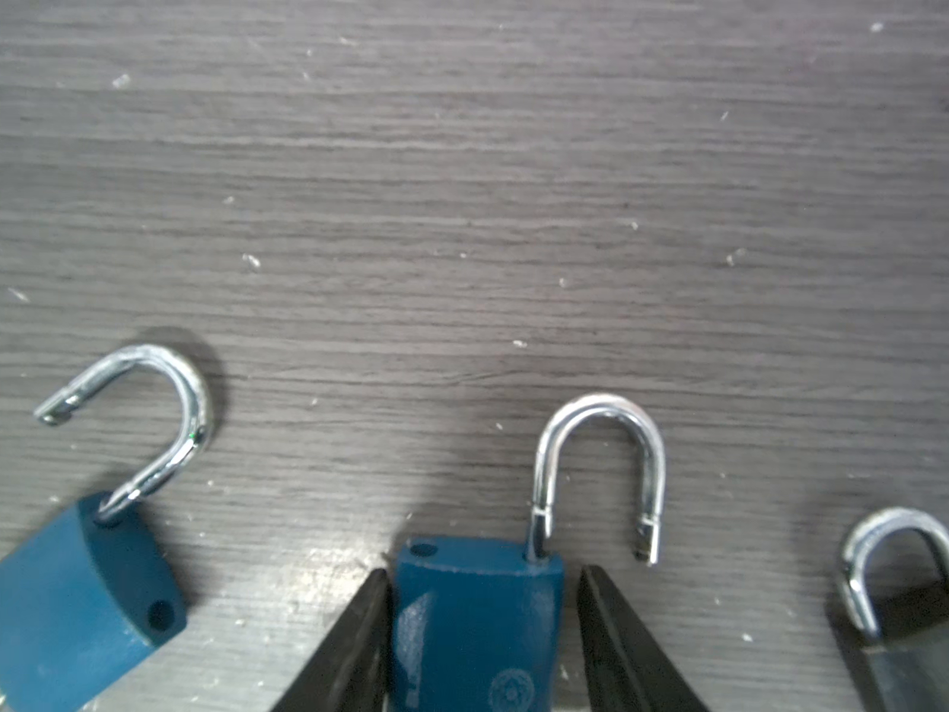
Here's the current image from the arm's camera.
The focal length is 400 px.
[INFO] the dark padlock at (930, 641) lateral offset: right by 9.5 cm
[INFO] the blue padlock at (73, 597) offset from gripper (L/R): left by 9.0 cm
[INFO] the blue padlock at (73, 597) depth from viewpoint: 8.7 cm
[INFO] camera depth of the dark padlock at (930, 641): 8.4 cm
